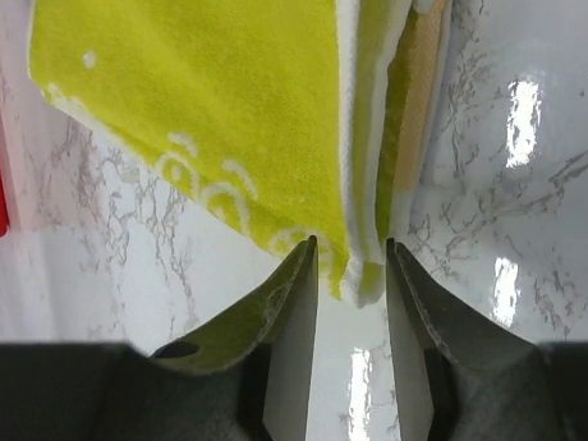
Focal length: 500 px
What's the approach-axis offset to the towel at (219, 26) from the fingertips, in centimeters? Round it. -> 8 cm
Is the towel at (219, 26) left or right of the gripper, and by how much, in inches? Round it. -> left: 2 in
